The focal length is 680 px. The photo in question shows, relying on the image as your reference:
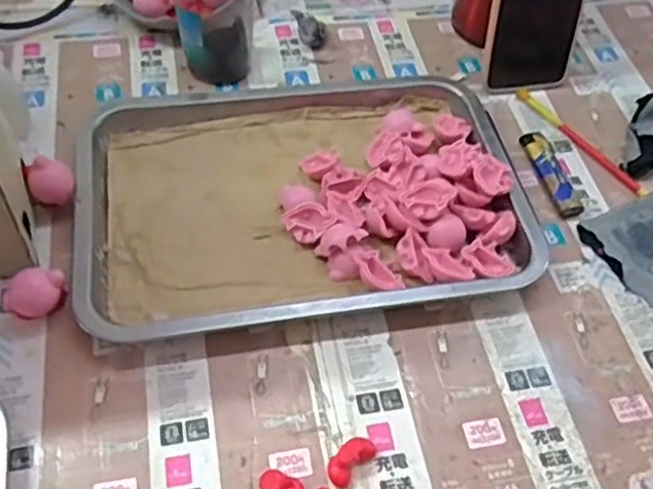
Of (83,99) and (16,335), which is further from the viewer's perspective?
(83,99)

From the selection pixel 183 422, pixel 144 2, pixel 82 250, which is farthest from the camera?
pixel 144 2

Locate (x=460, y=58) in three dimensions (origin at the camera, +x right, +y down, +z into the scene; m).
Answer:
(0.120, -0.167, 0.609)

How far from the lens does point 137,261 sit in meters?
0.457

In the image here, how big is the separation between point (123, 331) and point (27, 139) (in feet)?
0.663

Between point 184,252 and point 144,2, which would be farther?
point 144,2

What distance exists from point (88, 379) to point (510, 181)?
31.1 cm

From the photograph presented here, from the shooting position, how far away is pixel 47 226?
0.470 metres

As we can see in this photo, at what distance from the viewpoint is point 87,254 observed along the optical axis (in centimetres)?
43.6

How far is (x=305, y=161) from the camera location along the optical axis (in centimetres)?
51.5

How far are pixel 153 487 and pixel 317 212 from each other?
0.670 feet

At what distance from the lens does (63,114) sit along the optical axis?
53.5 cm

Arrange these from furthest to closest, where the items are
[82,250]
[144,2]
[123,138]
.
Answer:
[144,2] > [123,138] > [82,250]

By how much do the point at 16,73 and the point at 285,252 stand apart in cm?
28.4

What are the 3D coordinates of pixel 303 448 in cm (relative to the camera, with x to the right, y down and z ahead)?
(-1.3, 11.8, 39.1)

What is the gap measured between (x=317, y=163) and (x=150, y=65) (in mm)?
182

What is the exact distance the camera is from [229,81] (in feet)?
1.857

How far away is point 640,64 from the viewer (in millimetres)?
619

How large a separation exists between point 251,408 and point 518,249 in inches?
8.50

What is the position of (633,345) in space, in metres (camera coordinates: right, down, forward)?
(0.202, 0.066, 0.445)

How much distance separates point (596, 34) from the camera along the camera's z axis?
636 mm

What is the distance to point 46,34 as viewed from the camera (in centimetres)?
58.8

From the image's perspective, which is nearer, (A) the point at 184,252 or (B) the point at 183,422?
(B) the point at 183,422
